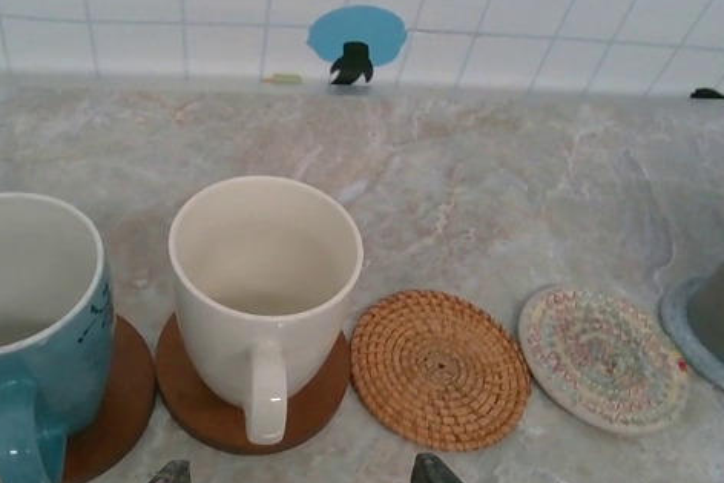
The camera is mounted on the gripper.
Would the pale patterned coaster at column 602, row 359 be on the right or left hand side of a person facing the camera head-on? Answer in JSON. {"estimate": "left"}
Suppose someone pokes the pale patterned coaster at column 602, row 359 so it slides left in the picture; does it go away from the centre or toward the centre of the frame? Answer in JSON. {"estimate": "toward the centre"}
